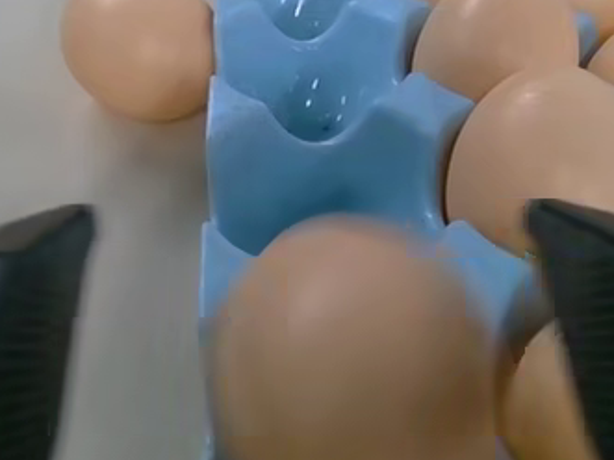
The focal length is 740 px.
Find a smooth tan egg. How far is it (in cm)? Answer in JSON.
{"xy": [351, 358], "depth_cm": 9.2}
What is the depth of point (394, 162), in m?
0.161
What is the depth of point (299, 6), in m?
0.232
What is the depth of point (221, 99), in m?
0.163
